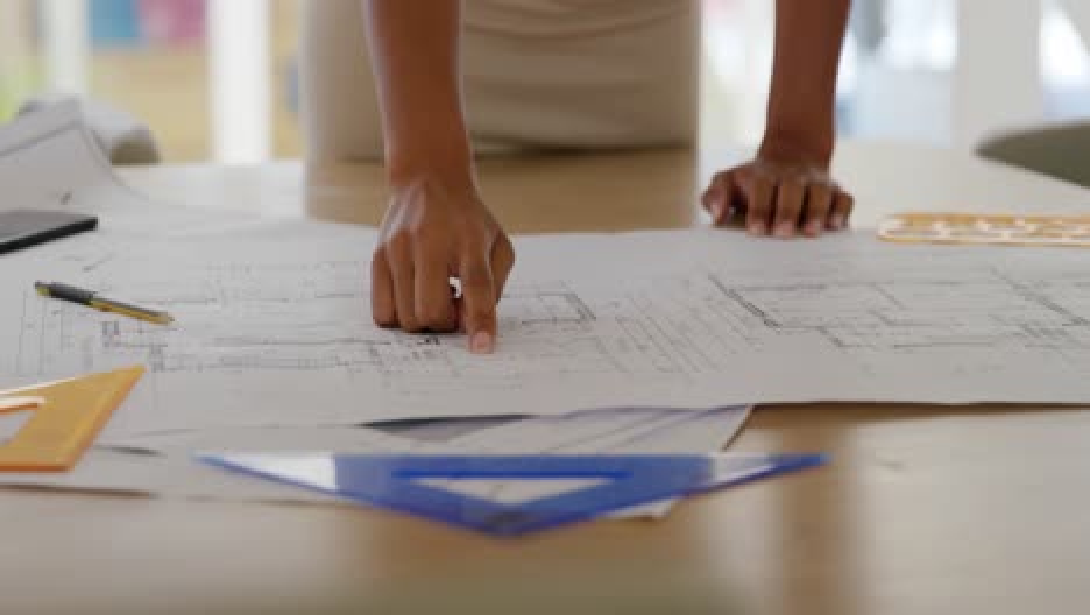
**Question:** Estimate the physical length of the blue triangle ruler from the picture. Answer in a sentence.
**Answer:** That's around 28.5 cm.

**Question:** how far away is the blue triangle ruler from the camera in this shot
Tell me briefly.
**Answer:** 119.7 cm or so.

